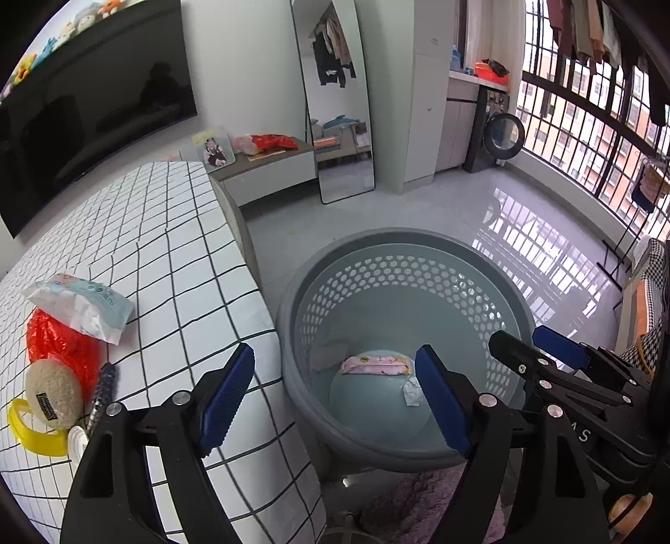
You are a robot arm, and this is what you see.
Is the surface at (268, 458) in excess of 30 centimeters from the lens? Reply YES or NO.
NO.

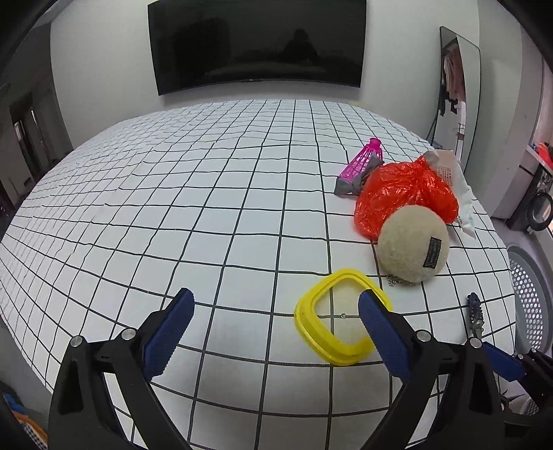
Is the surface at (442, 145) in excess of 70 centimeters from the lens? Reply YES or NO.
YES.

